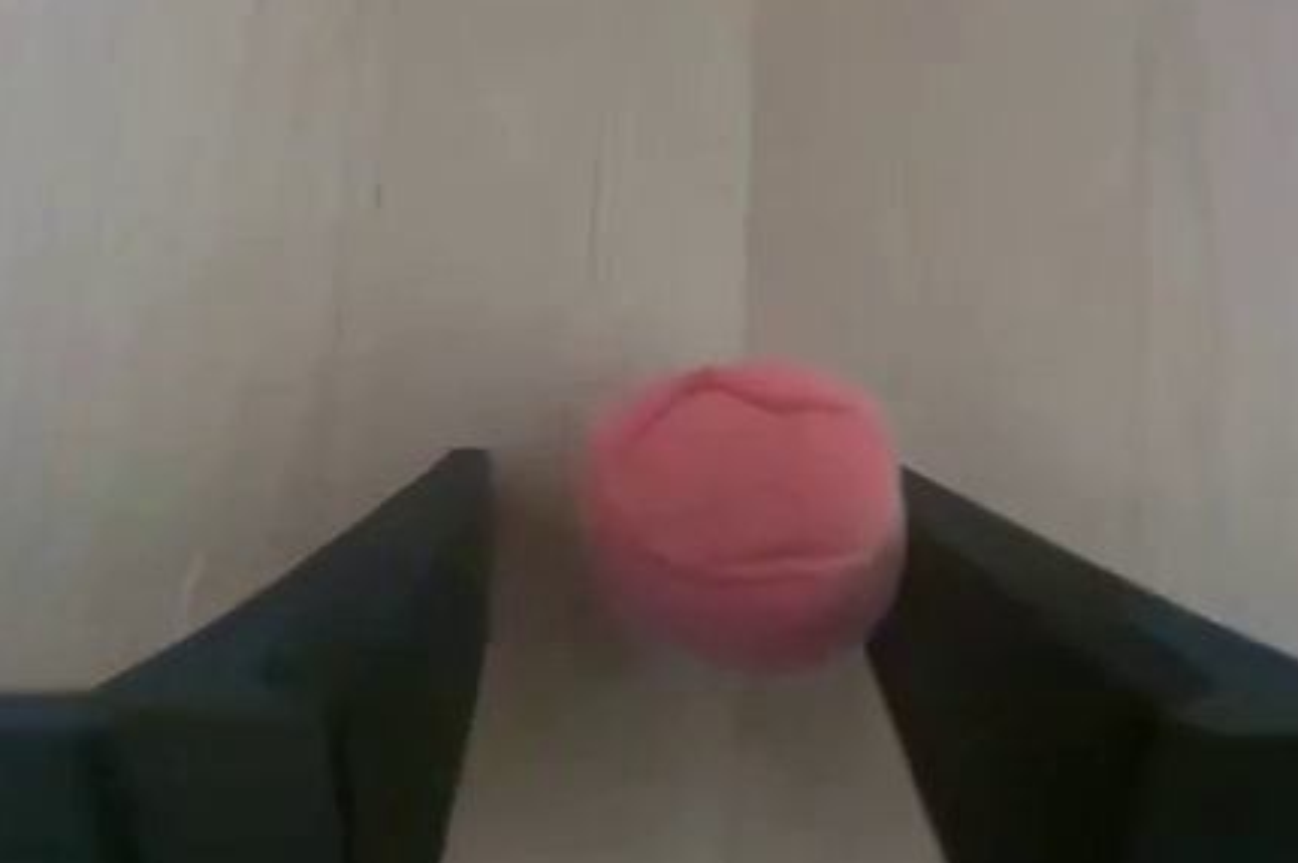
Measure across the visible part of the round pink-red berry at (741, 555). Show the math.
Actual size ~ 2.6 cm
Opposite edges: (741, 363), (741, 668)
Apparent size = 668 - 363 = 305 px
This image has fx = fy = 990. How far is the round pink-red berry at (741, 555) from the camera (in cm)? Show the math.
Distance = focal length * actual size / apparent size = 990 * 2.6 / 305 = 8.4 cm
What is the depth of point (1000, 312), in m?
0.12
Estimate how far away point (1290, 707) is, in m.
0.06
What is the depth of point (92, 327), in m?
0.11
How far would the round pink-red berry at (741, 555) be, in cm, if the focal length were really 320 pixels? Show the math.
Distance = focal length * actual size / apparent size = 320 * 2.6 / 305 = 2.7 cm
